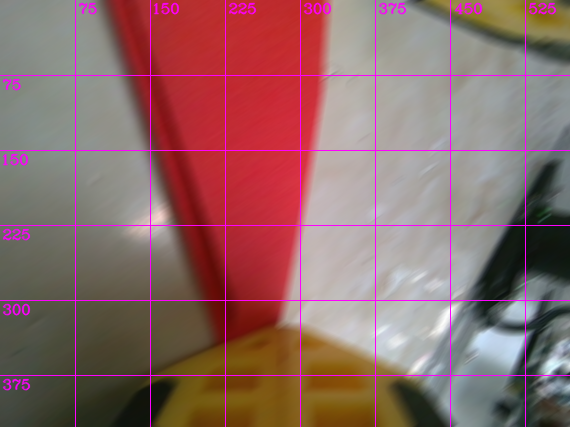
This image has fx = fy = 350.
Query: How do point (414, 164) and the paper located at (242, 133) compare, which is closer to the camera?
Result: the paper located at (242, 133)
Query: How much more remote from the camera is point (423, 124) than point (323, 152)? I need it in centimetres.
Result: 3.8cm
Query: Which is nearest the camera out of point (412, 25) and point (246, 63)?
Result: point (246, 63)
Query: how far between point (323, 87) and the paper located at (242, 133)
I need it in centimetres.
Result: 2.5cm
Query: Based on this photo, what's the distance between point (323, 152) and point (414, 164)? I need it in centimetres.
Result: 5.7cm
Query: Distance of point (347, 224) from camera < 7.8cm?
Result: no
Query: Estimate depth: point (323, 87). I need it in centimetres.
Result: 7.9cm
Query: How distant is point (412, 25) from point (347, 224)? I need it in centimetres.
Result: 6.4cm
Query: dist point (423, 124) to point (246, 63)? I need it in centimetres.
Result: 8.8cm
